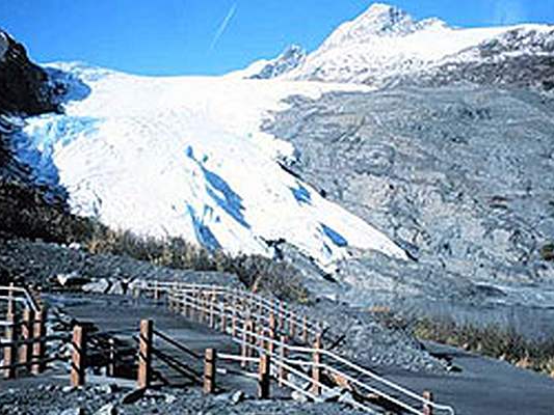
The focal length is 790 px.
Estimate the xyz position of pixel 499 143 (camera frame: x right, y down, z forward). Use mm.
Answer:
(19141, -5501, 68239)

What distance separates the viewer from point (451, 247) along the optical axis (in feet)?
194

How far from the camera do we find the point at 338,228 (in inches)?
2214

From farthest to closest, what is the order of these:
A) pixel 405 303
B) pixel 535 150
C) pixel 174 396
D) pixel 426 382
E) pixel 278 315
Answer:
pixel 535 150, pixel 405 303, pixel 278 315, pixel 426 382, pixel 174 396

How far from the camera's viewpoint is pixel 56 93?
74.9m

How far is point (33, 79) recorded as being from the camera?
229 feet

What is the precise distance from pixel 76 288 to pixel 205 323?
9644 millimetres

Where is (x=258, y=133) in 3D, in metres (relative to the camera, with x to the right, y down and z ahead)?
(-1.71, -6.78, 72.24)

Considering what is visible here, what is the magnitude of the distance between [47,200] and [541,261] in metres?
34.0

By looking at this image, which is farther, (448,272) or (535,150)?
(535,150)

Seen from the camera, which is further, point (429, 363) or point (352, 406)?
point (429, 363)

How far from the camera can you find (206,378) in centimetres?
1301

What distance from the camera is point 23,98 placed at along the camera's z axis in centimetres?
6307

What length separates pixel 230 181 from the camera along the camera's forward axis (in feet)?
186

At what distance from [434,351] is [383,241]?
27807mm

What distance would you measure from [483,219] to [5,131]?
35208 mm

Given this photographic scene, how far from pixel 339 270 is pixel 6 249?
73.8 feet

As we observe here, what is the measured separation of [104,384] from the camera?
12047 mm

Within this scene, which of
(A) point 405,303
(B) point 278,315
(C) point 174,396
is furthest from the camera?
(A) point 405,303

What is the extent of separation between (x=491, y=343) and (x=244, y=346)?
1597 cm

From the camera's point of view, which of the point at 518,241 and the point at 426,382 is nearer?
the point at 426,382

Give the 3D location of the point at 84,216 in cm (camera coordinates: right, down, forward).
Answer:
(-1116, 51, 4587)

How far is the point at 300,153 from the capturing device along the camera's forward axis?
69.0m
